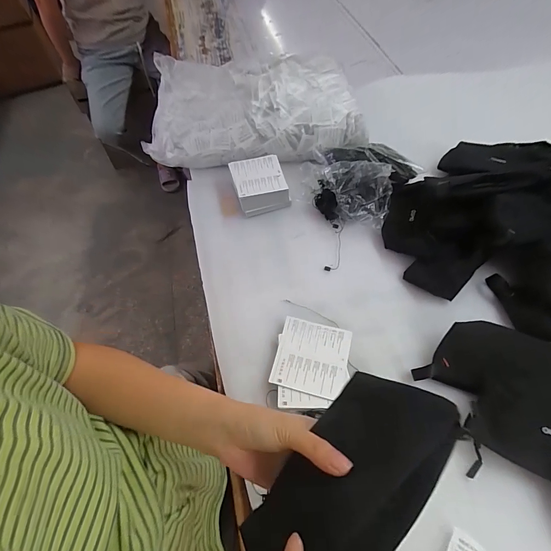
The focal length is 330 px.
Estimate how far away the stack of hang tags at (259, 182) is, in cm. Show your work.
Opposite edges: (253, 158), (268, 212)
True size ≈ 10.5 cm
Apparent size = √((268 − 253)² + (212 − 158)²) = 56 px
Depth = focal length × true size / apparent size = 330 × 10.5 / 56 = 61.9 cm
